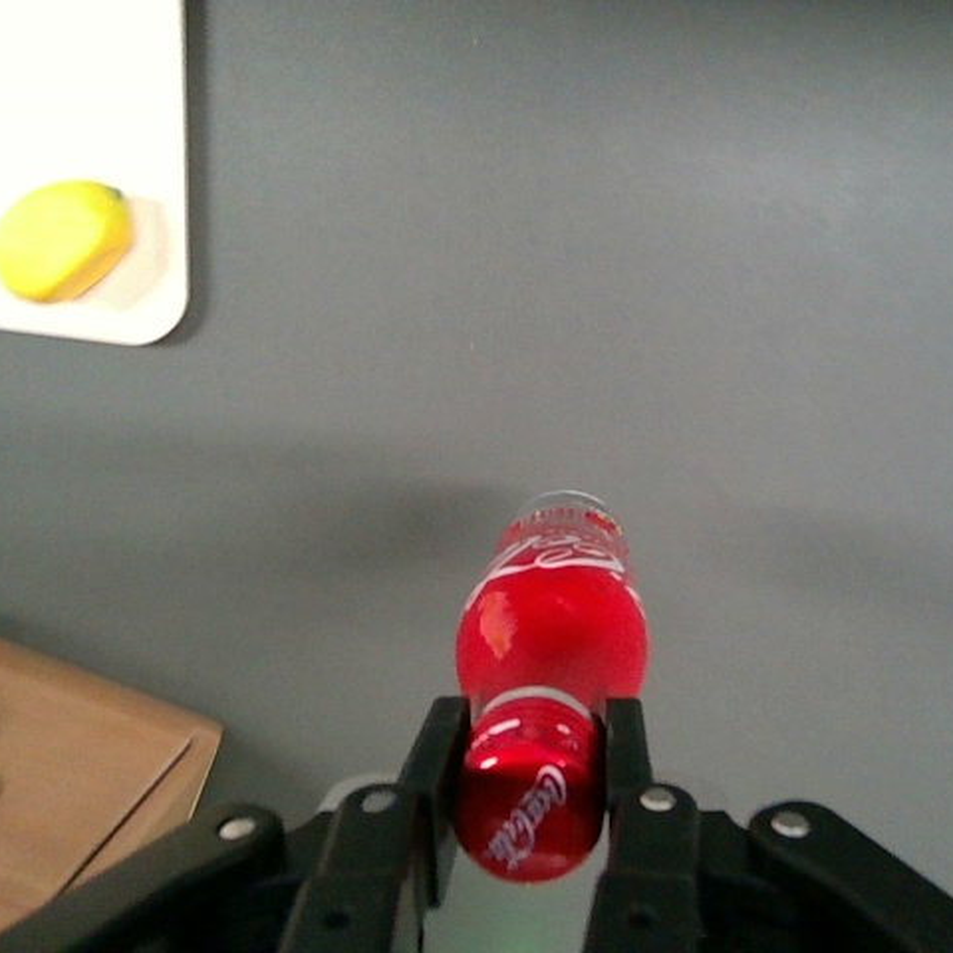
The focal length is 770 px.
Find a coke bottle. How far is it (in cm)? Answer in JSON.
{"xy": [548, 630], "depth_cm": 17.0}
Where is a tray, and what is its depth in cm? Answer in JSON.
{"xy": [50, 90], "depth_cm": 43.6}
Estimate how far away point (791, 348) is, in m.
0.48
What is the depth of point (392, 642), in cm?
53.0
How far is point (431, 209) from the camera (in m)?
0.46
